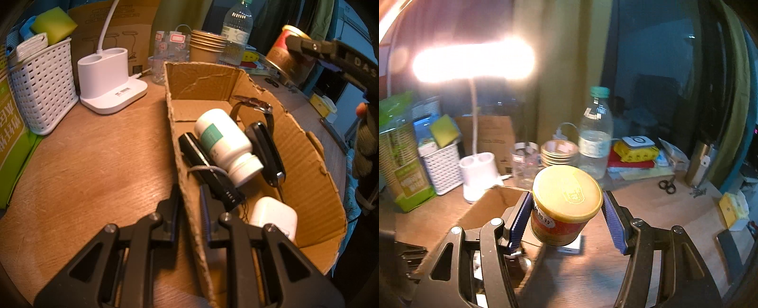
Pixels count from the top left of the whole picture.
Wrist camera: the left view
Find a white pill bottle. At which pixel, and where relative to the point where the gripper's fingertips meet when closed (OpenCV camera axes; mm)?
(225,141), offset (33, -45, -7)

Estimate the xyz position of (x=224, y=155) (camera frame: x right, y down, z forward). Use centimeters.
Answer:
(3.2, 0.2, 12.2)

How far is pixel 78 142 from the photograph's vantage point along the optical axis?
5.51 inches

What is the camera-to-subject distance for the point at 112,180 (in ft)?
0.408

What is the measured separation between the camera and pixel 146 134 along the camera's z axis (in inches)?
6.54

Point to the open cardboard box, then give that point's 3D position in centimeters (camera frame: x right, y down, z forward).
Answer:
(203,80), at (2.4, -11.2, 20.2)

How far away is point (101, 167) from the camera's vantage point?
13.0cm

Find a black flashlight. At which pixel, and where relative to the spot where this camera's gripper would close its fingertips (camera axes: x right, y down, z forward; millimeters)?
(209, 172), offset (19, -18, -7)

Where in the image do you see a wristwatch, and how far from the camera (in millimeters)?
(256, 104), 129 millimeters

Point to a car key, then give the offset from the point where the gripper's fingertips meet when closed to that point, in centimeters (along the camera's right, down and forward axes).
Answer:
(266, 151), offset (6.9, -3.6, -1.6)

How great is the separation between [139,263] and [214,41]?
0.989 ft

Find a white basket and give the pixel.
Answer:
(40, 80)

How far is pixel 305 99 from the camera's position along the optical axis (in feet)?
1.416

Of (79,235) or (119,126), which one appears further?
(119,126)

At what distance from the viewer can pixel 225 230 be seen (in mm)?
71

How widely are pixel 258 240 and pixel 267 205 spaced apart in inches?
2.17

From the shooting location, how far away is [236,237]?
0.061 m

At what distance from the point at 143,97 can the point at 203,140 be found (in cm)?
13.6

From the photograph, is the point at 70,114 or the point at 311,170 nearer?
the point at 311,170

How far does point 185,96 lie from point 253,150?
143 millimetres

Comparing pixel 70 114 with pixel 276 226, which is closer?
pixel 276 226

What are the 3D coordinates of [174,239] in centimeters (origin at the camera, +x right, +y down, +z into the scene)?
(-0.7, 4.6, 6.8)

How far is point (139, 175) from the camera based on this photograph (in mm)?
133
